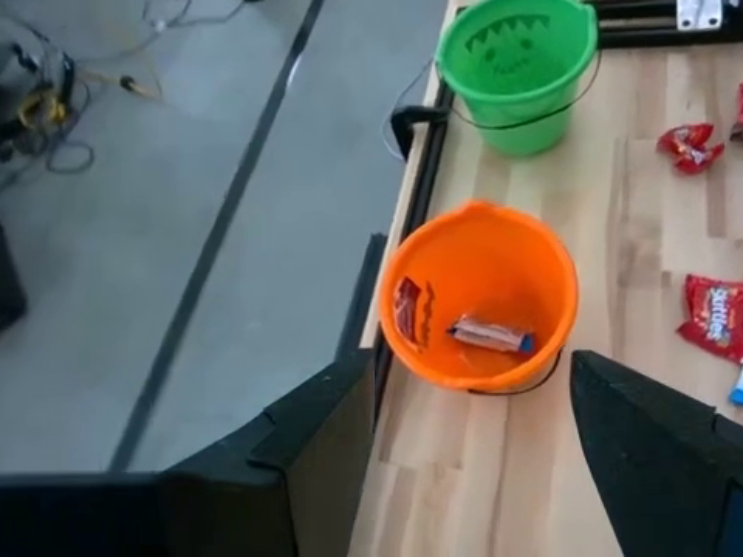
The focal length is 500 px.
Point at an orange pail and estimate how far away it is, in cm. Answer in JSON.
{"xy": [480, 265], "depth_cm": 51.4}
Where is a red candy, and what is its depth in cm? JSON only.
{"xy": [722, 302], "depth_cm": 48.5}
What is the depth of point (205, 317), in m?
1.720
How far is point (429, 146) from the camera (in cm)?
65.9
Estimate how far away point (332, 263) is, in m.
1.679
